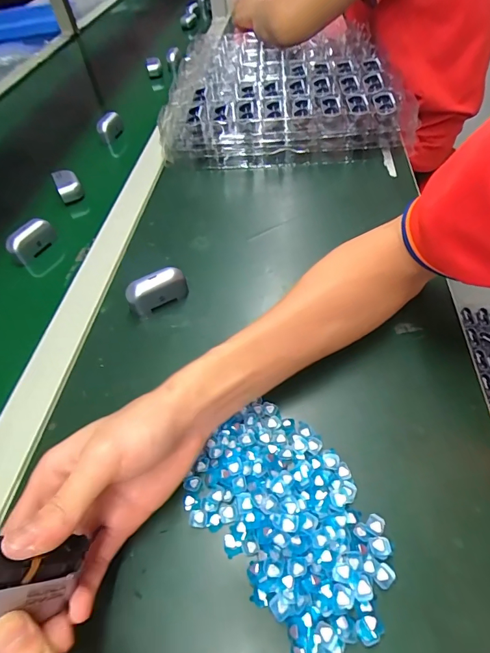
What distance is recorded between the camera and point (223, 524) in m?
0.25

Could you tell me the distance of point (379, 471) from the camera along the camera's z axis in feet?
0.88

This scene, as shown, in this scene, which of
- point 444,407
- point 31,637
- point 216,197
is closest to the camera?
point 31,637

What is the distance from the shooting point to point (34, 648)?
173 millimetres

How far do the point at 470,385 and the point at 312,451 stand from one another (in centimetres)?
13.9

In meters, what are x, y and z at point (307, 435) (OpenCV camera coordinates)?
(0.047, 0.083, 0.286)

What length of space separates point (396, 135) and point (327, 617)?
0.54m

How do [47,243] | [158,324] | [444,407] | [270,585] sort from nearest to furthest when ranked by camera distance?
[270,585] < [444,407] < [158,324] < [47,243]

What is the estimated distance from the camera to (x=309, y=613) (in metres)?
0.21

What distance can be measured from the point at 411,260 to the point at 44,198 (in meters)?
0.86

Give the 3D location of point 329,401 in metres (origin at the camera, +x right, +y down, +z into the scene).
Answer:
(0.068, 0.060, 0.305)

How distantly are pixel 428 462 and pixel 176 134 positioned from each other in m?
0.50

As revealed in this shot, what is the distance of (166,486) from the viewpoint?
0.25 metres

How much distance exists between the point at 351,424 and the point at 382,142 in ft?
1.34

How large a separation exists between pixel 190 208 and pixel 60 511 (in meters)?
0.39

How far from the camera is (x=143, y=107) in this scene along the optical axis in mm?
865

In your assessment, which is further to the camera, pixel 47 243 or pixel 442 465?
pixel 47 243

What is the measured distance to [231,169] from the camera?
539mm

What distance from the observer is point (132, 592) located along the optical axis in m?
0.23

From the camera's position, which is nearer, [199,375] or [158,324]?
[199,375]

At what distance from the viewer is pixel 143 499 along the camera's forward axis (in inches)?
9.49

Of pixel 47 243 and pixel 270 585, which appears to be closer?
pixel 270 585

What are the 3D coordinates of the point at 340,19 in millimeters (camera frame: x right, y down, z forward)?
(177, -573, 706)
